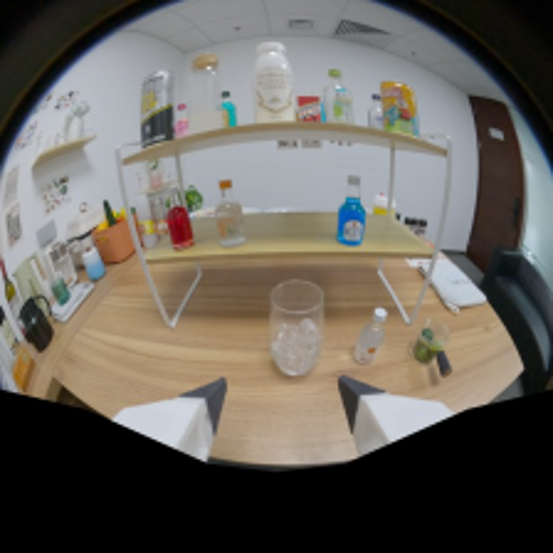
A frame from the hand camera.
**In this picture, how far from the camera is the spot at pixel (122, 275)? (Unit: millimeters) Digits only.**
586

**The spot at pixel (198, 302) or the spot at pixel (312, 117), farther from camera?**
spot at pixel (312, 117)

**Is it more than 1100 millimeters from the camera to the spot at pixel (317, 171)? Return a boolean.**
true

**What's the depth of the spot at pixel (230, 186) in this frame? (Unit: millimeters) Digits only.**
272

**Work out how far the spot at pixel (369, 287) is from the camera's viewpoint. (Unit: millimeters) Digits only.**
473

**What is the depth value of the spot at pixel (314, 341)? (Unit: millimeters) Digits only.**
252

